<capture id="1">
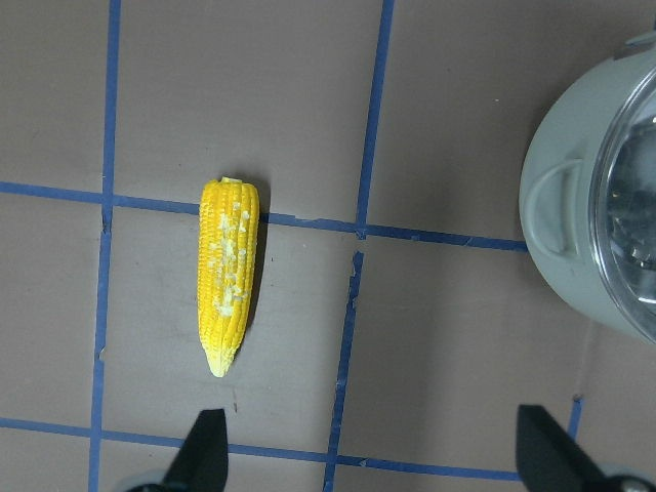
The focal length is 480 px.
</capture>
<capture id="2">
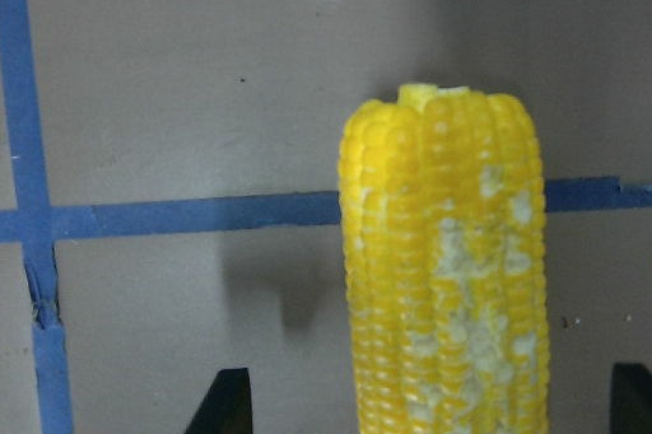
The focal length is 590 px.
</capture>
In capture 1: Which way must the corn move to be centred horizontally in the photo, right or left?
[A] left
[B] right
[B]
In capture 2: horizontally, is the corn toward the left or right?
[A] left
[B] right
[B]
